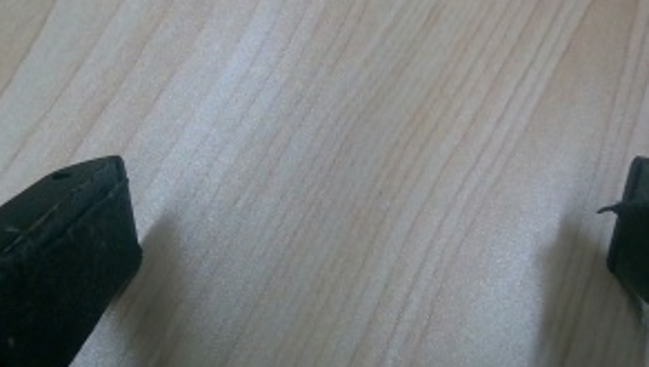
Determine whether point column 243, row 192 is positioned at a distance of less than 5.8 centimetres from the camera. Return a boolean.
False
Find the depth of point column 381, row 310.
9.3 centimetres.
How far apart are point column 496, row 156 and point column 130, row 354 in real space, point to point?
8.4 centimetres.
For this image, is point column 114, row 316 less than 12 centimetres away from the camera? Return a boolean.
True
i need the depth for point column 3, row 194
10.4 centimetres.
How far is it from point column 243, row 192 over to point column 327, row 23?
4.8 centimetres.
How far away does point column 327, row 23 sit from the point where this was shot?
11.9 centimetres.
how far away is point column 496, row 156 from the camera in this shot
10.4 centimetres.
